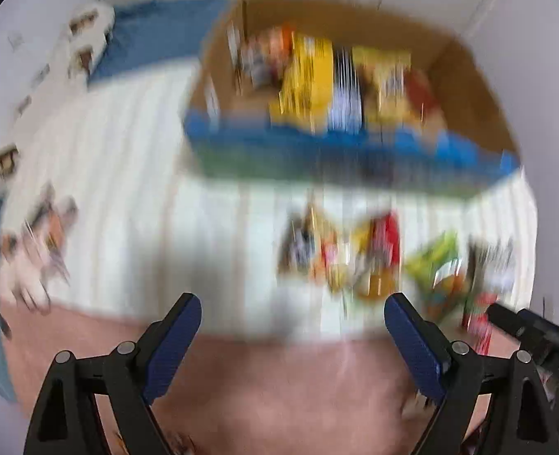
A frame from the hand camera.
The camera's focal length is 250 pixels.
So how far away from us is point (326, 61) in this picture?
=> The depth at point (326, 61) is 27.4 centimetres.
Guess how far point (150, 56) is from the lens.
=> Relative to the camera, point (150, 56) sits at a depth of 77.5 centimetres.
Point (297, 242) or point (108, 59), which one's closer?
=> In the comparison between point (108, 59) and point (297, 242), the closer to the camera is point (297, 242).
Is point (327, 332) in excess of 10 centimetres from the lens? Write 1 for yes and 0 for no.
=> 1
Can you tell how far point (119, 337) is from the camera?
=> Point (119, 337) has a depth from the camera of 21.8 centimetres.
How far would I have to move to get from point (119, 337) to point (150, 56) in a straight line?
=> The straight-line distance between point (119, 337) and point (150, 56) is 106.8 centimetres.
I'm wondering how far point (108, 59) is from point (327, 332).
=> A straight line from point (327, 332) to point (108, 59) would be 131.9 centimetres long.
